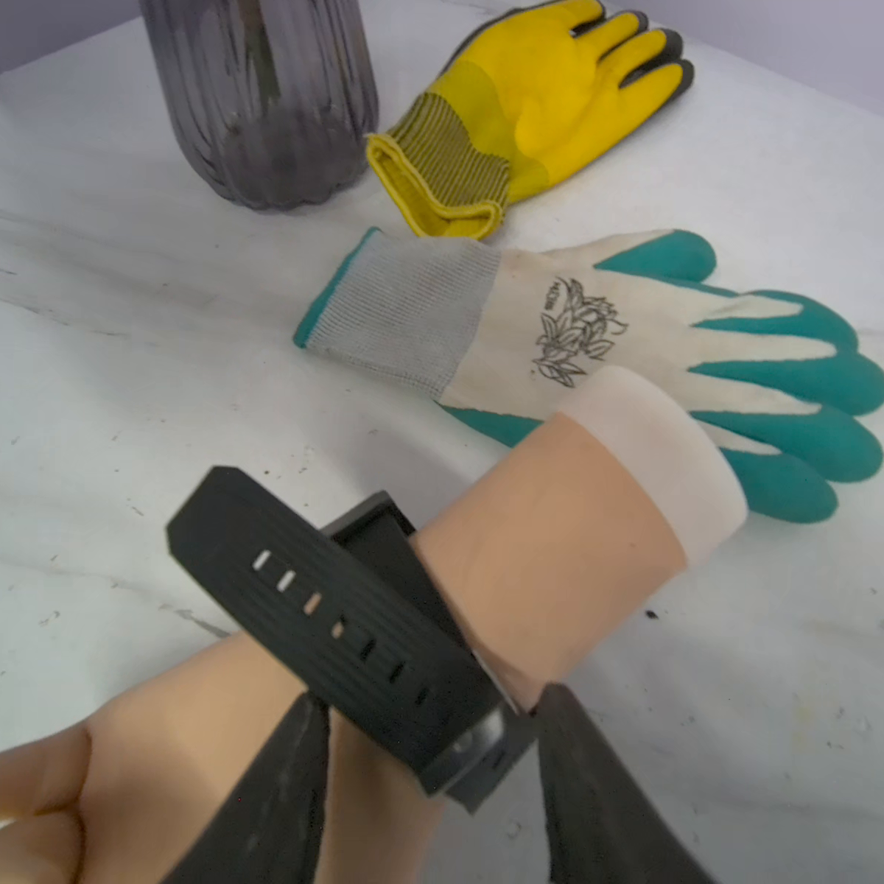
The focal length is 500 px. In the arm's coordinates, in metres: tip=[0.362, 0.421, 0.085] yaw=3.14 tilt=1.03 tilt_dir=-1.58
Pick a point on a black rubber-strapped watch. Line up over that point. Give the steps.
Black rubber-strapped watch: at (337, 602)
Where the gripper would land: (432, 714)
Error right in the image ≈ -0.019 m
Error up in the image ≈ 0.018 m
Image right, in the arm's axes = (cos(yaw), sin(yaw)) = (cos(3.14), sin(3.14)) = (-1.000, 0.002)
Image up, in the arm's axes = (-sin(yaw), cos(yaw)) = (-0.002, -1.000)
Move = error right × image right + error up × image up = -0.019 × (-1.000, 0.002) + 0.018 × (-0.002, -1.000) = (0.019, -0.018) m
Goal = tip + move = (0.362, 0.421) + (0.019, -0.018) = (0.381, 0.403) m
Length of the move = √(0.019² + (-0.018)²) = 0.026 m
Already lined up (within 0.02 m)? 0.026 ≥ 0.02, so no
